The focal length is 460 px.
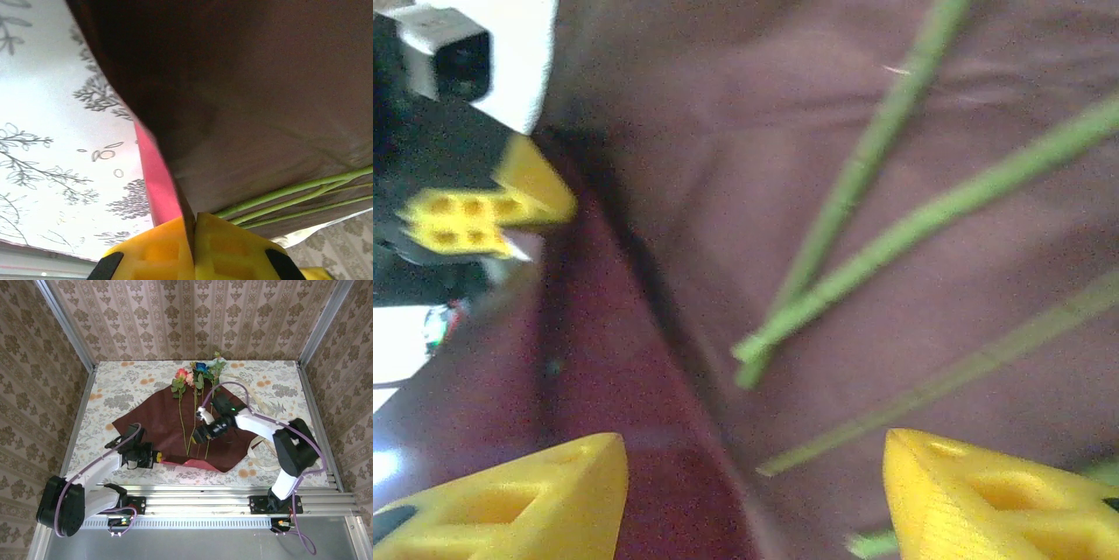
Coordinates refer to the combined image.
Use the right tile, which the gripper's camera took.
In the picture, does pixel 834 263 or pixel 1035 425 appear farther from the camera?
pixel 834 263

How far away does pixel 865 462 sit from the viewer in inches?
6.41

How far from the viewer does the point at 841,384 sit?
0.168m

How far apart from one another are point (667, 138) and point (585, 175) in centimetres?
7.3

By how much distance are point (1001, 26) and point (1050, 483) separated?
0.126 metres

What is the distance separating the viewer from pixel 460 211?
0.187 m

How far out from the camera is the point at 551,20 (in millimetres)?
289

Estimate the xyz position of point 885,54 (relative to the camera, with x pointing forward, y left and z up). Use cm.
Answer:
(15.4, -4.6, 7.7)

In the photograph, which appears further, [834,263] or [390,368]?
[390,368]

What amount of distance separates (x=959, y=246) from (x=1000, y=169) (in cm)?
2.5

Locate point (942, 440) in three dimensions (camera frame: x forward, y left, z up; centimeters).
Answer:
(8.2, -3.5, -2.9)

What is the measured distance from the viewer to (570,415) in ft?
0.626

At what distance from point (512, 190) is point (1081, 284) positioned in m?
0.204

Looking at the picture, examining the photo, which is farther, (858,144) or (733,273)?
(733,273)

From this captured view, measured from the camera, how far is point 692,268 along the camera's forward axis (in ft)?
0.704

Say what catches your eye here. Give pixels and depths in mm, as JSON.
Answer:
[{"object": "stems", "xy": [933, 229], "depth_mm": 146}]

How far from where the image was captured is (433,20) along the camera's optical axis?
222 mm

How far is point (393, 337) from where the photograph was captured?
17.97 inches
